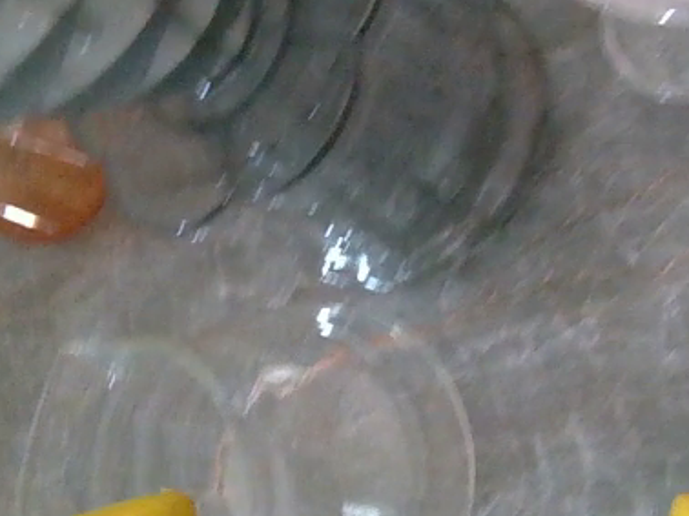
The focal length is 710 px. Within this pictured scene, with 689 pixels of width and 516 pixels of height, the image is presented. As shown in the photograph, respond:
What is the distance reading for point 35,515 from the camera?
332mm

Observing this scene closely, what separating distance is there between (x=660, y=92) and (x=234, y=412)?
0.19 meters

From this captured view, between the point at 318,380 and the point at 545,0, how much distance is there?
154 millimetres

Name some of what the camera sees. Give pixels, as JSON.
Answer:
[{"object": "clear glass server", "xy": [314, 469]}]

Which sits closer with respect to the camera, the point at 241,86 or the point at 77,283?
the point at 241,86

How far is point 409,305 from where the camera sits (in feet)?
0.80

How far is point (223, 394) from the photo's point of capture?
0.930 feet

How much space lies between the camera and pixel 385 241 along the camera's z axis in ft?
0.71

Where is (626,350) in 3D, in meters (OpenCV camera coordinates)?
(0.083, 0.028, 0.202)

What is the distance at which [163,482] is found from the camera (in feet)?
0.96

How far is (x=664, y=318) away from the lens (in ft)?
0.65

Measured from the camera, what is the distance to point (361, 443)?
24.7 cm

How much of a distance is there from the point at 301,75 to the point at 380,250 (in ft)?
0.28

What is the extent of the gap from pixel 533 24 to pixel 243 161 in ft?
0.42

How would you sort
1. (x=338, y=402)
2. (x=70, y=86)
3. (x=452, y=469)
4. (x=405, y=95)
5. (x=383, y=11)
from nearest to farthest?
(x=70, y=86) < (x=383, y=11) < (x=405, y=95) < (x=452, y=469) < (x=338, y=402)

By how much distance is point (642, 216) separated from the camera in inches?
8.09

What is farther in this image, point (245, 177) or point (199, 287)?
point (199, 287)

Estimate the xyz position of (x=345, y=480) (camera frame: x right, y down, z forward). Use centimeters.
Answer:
(0.1, 7.7, 24.8)
